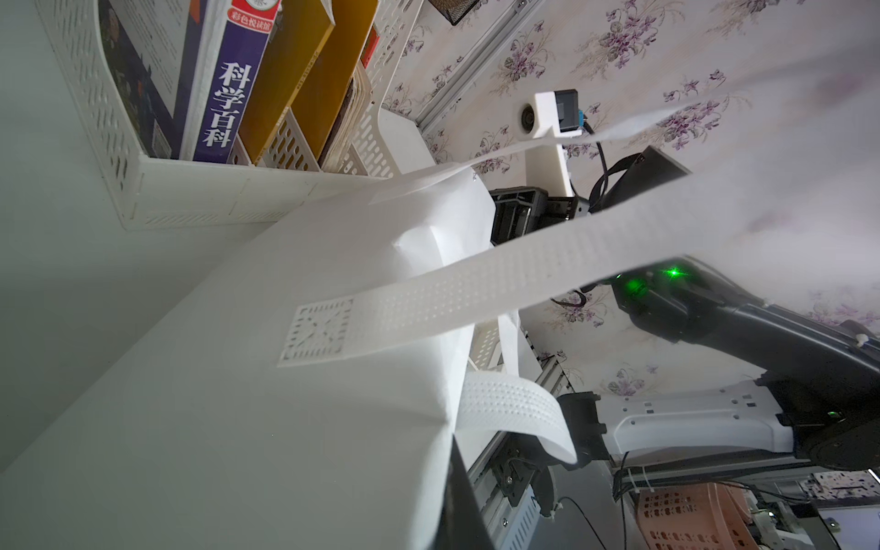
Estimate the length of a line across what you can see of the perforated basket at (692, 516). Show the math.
Real span ≈ 28.0 cm
Edges: (637, 516), (749, 516)
Apparent span = 749 − 637 = 112 px
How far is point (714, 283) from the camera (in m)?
0.277
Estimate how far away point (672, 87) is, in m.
0.655
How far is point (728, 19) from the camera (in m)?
0.598
